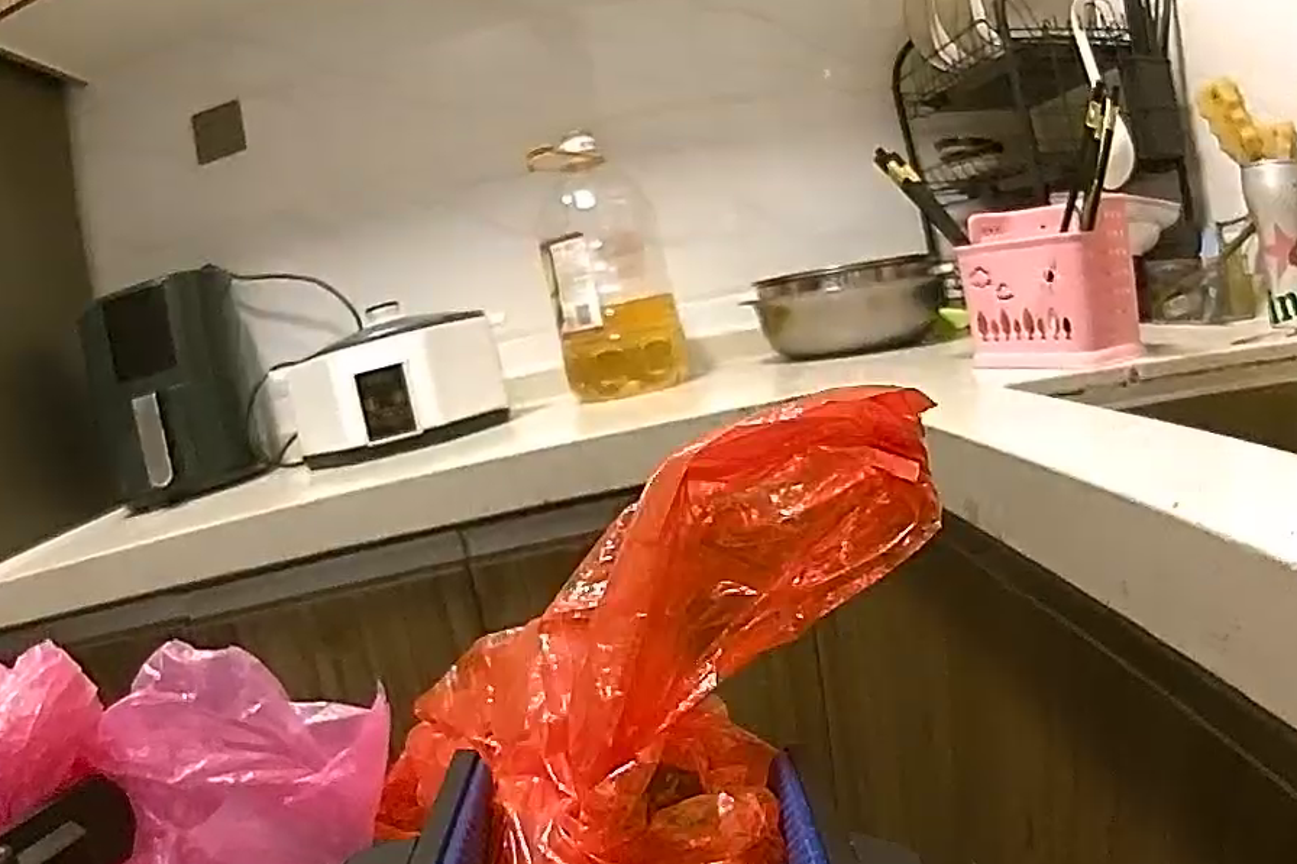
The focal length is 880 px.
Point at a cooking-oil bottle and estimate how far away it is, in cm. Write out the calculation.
Pixel: (621, 337)
Opposite edges: (545, 276), (662, 252)
Span in pixels = √((662 - 545)² + (276 - 252)²) = 119 px
Actual span ≈ 14.7 cm
Distance from the camera = focal length × actual span / span in pixels = 880 × 14.7 / 119 = 108.7 cm
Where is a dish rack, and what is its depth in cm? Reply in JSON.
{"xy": [990, 109], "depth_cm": 112.7}
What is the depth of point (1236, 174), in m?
0.762
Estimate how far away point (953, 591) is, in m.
0.579
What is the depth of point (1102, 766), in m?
0.382
